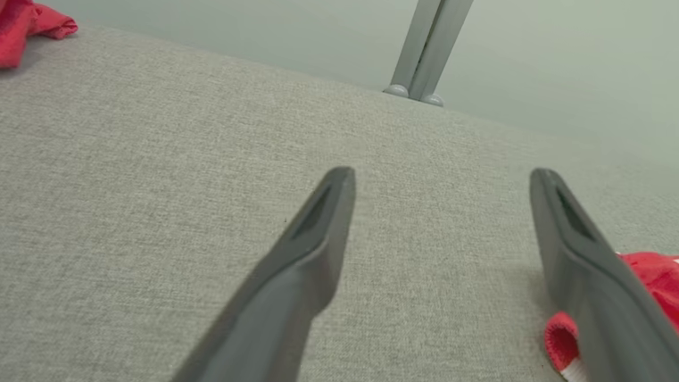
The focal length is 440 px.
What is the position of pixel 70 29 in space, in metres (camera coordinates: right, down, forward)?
(-0.189, -0.115, 0.337)

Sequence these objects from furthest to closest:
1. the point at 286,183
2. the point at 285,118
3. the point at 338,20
1. the point at 338,20
2. the point at 285,118
3. the point at 286,183

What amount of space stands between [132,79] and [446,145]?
223 millimetres

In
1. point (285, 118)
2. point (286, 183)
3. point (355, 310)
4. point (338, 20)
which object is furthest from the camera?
point (338, 20)

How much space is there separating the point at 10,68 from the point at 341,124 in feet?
0.655

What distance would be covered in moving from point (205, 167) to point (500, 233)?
17.7 cm

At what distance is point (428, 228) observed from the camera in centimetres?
25.4

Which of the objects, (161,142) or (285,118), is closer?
(161,142)

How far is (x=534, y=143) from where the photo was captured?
38.3 cm

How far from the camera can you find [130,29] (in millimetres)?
637

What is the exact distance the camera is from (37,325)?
17.7cm

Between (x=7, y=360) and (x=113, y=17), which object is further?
(x=113, y=17)

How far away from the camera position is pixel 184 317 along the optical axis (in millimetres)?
189

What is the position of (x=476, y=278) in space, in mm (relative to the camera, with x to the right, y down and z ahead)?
(75, 48, 232)

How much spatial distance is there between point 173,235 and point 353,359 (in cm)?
9.9

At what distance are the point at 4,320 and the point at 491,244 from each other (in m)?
0.222

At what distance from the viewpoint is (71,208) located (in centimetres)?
21.7

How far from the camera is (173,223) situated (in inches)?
8.69

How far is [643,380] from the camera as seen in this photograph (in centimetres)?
5.6

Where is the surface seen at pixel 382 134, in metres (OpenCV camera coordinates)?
(0.032, -0.043, 0.325)

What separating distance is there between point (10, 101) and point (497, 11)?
0.585 m

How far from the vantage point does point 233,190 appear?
0.244 m

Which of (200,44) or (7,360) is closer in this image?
(7,360)
